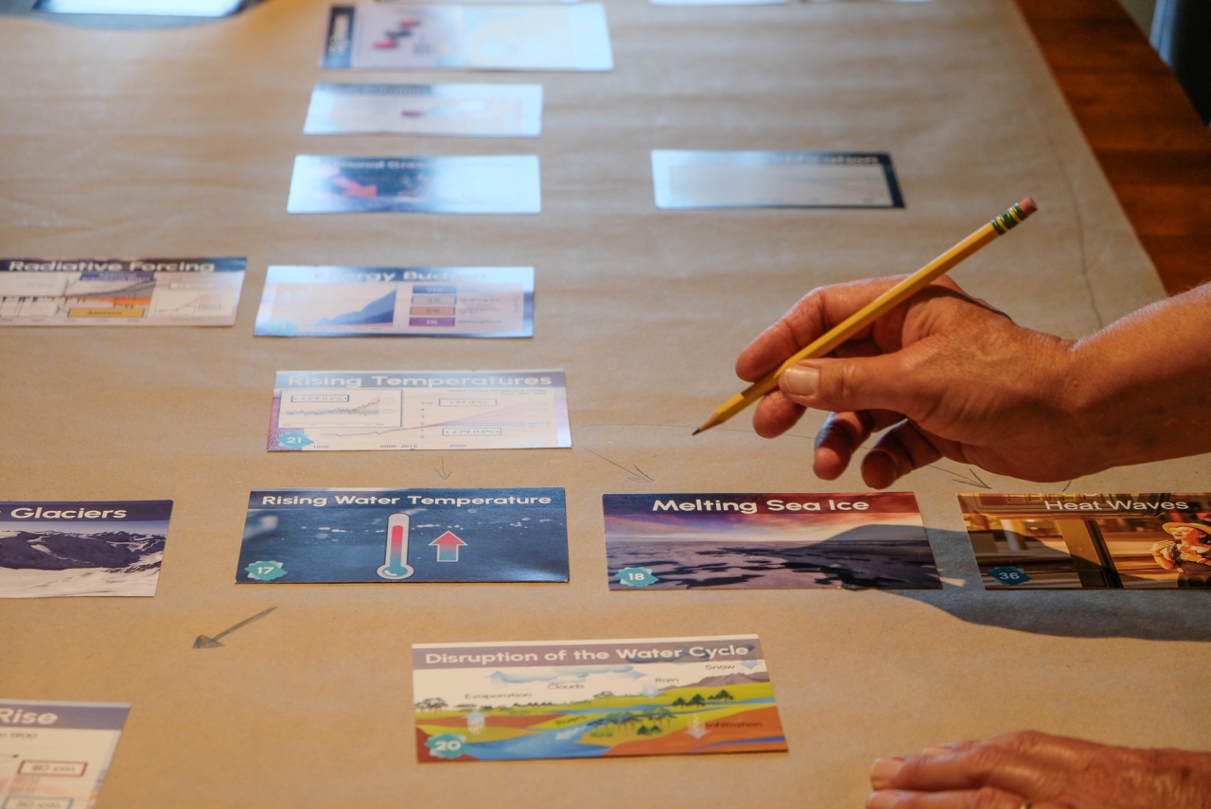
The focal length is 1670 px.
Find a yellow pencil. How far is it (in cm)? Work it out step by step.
Pixel: (876, 309)
Edge pixels: (694, 432), (1033, 202)
Span in pixels = sqrt((1033 - 694)^2 + (432 - 202)^2) = 410 px
True span ≈ 17.0 cm
Depth = focal length * true span / span in pixels = 1670 * 17.0 / 410 = 69.2 cm
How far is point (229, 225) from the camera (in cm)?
87.3
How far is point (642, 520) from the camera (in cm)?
73.2
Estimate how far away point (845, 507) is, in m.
0.747
